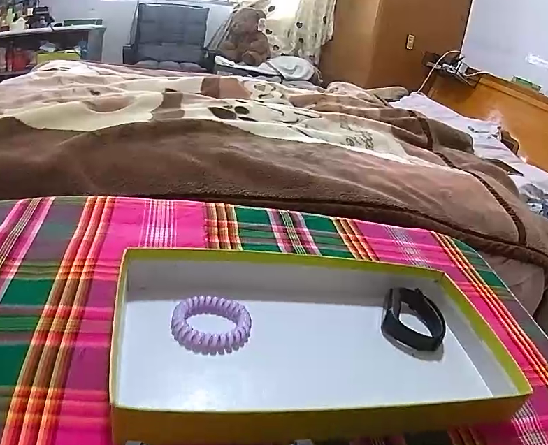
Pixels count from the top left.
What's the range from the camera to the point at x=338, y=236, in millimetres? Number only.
462

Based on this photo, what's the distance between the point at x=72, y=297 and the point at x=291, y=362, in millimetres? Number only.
165

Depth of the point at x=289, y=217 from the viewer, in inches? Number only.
18.7

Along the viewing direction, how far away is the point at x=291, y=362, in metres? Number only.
0.271

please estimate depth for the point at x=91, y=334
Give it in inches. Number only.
10.1

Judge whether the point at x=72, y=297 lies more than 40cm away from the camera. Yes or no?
No.

